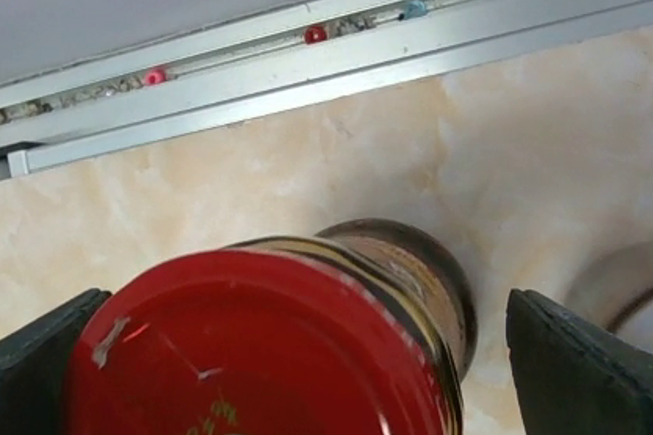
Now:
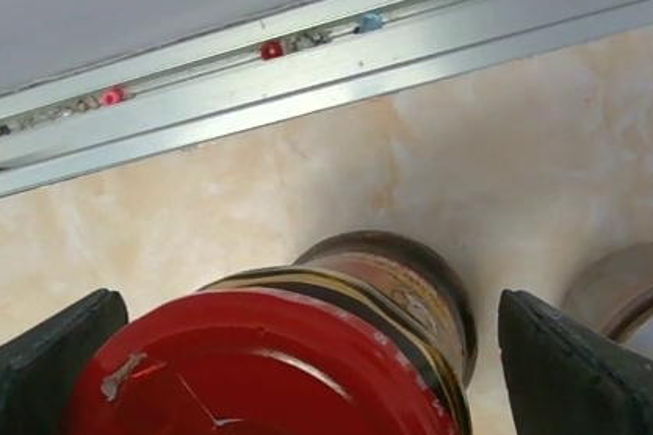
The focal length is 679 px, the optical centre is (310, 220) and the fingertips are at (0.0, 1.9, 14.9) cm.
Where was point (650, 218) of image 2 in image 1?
out of view
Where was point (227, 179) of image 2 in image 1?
[272, 156]
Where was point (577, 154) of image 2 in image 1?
[625, 138]
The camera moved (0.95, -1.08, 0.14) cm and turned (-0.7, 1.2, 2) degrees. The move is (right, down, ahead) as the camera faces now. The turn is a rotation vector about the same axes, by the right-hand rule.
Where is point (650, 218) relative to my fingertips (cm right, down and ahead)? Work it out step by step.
In image 1: out of view, so can't triangulate
Depth by eye ≈ 20.6 cm
Right of the camera = (x - centre x) * depth / focal length = (650 - 310) * 20.6 / 679 = 10.3 cm
Down from the camera = (y - centre y) * depth / focal length = (218 - 220) * 20.6 / 679 = -0.1 cm
From the fingertips = (right, down, depth) - fingertips = (10.3, -0.1, 20.6) - (0.0, 1.9, 14.9) = (10.3, -2.0, 5.7) cm
Is that point where the fingertips would close? no
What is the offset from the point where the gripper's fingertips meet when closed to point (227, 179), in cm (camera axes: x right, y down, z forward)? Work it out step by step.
In image 1: (272, 156)
Lens distortion: small
Without the rotation = (272, 156) rotated by (0.7, -1.2, -2) degrees = (255, 149)
Disparity in y = 149 - 179 = -30 px
Pixels from centre = 149 - 220 = -71 px
Depth = (focal length * move down - pixels from centre * move ahead) / disparity = (679 * (-1.08) - (-71) * 0.14) / (-30) = (-733.32 - (-9.94)) / (-30) = -723.38 / (-30) = 24.1 cm
Right of the camera = (x - centre x) * depth / focal length = (227 - 310) * 24.1 / 679 = -2.9 cm
Down from the camera = (y - centre y) * depth / focal length = (179 - 220) * 24.1 / 679 = -1.5 cm
From the fingertips = (right, down, depth) - fingertips = (-2.9, -1.5, 24.1) - (0.0, 1.9, 14.9) = (-2.9, -3.4, 9.2) cm
Is that point where the fingertips would close? no
